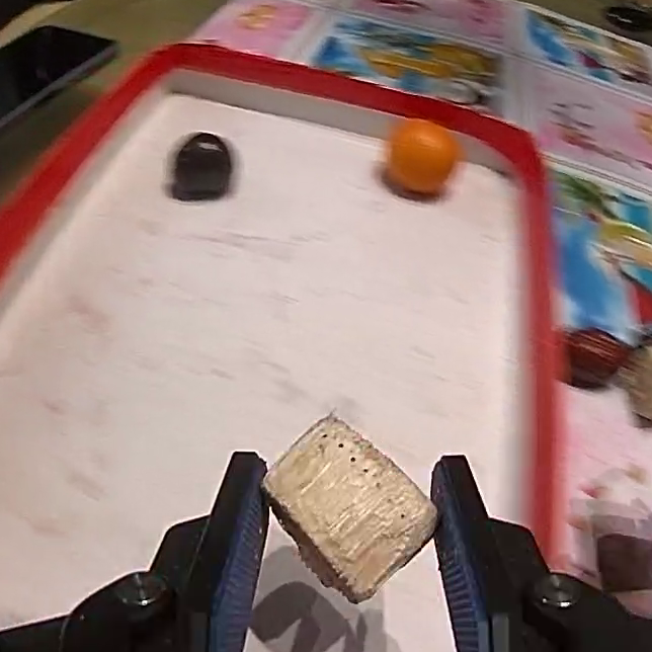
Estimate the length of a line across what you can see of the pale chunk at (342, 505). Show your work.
Actual size ≈ 2.9 cm
Edge pixels: (288, 449), (403, 568)
Size in the image = √((403 − 288)² + (568 − 449)²) = 165 px
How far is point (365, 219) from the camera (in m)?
0.275
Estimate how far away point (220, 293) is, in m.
0.233
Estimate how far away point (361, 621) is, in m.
0.164
